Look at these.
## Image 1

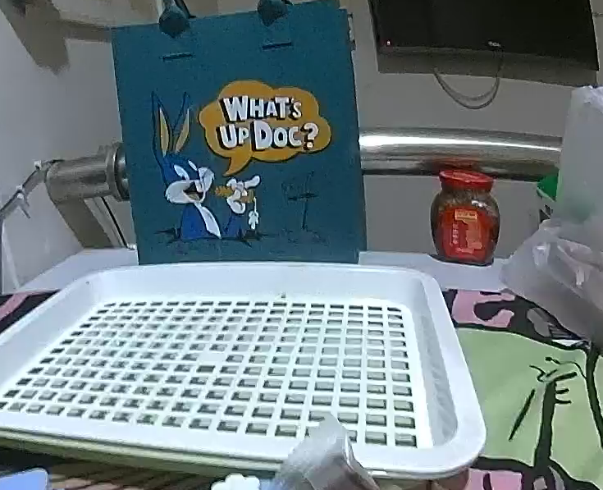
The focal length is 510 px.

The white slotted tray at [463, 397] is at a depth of 236 millimetres.
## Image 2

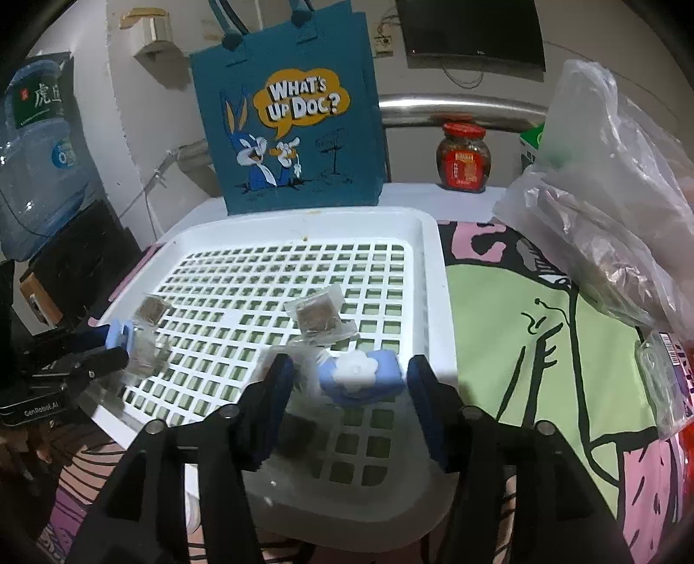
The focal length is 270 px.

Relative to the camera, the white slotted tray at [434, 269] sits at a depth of 172 millimetres.
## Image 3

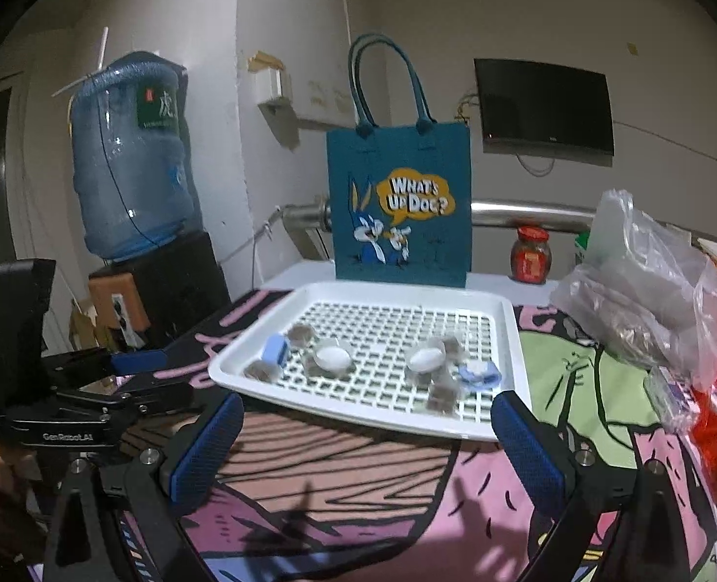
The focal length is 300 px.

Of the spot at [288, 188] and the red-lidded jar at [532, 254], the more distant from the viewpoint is the spot at [288, 188].
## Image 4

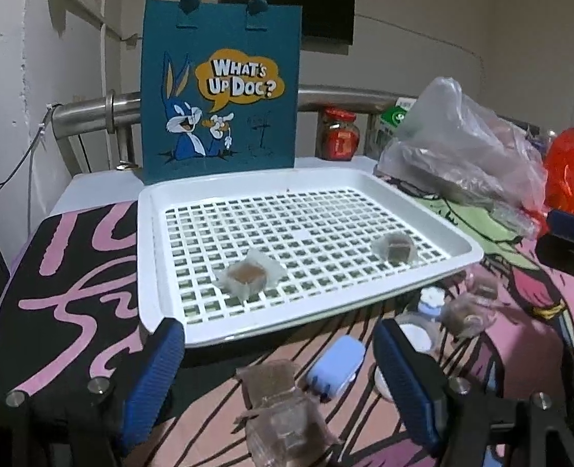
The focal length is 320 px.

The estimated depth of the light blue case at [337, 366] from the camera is 170 millimetres.
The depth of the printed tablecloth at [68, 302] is 217 millimetres.
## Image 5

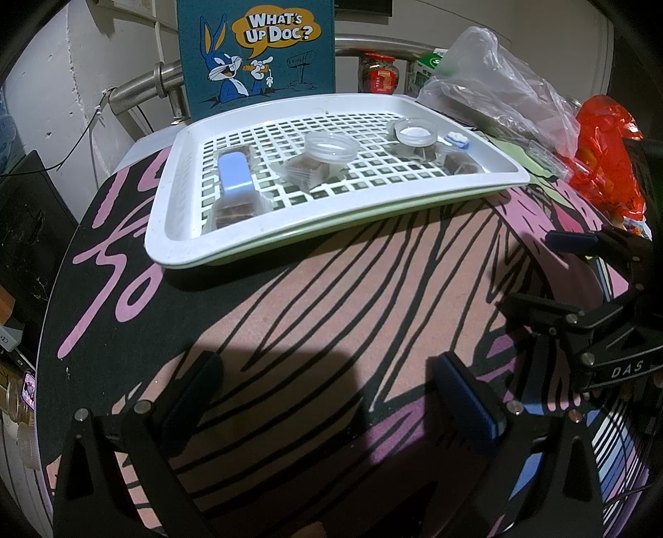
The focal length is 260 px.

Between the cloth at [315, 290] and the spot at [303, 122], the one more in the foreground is the cloth at [315, 290].
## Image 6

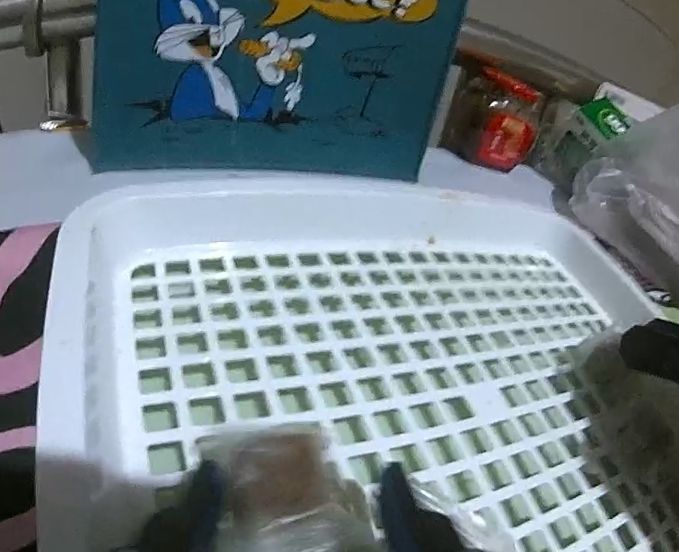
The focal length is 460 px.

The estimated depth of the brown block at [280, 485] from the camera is 111 millimetres.
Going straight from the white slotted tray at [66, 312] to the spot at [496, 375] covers 172 millimetres.
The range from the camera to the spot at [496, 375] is 191 millimetres.
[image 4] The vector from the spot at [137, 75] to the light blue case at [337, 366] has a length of 1618 millimetres.
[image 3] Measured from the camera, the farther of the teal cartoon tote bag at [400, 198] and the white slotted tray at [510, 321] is the teal cartoon tote bag.
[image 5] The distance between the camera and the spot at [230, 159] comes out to 149 millimetres.
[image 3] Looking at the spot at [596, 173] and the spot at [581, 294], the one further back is the spot at [596, 173].
